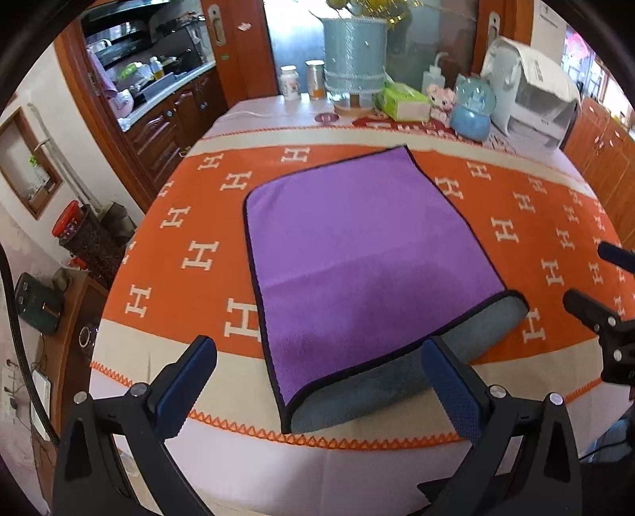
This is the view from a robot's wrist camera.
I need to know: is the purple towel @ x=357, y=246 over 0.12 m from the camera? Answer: Yes.
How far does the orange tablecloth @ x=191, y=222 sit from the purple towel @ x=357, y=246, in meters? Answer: Close to 0.252 m.
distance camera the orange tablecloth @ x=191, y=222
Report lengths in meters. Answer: The camera is 0.338 m from the orange tablecloth @ x=191, y=222.
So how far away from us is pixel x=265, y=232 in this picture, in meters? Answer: 0.308 m from the camera.
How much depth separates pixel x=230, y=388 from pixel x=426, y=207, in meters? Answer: It's 0.095 m deeper.
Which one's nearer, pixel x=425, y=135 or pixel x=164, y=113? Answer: Pixel x=425, y=135 is closer to the camera.
